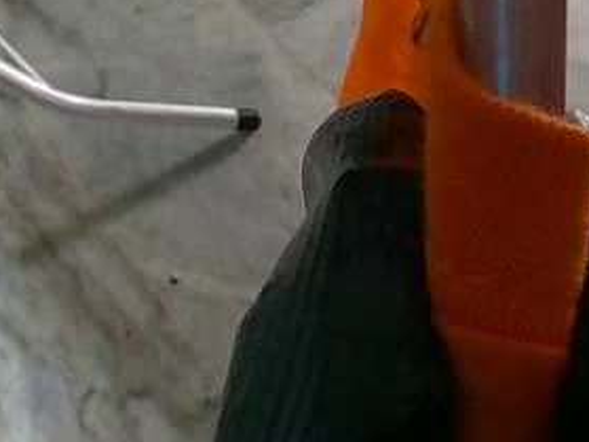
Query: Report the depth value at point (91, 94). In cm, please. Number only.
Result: 110.1
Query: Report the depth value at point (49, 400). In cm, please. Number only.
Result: 88.4
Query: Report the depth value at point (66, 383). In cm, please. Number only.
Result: 89.1
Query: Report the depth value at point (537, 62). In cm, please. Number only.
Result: 6.3
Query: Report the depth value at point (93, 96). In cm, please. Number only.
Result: 109.8
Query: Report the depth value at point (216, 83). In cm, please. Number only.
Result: 108.6
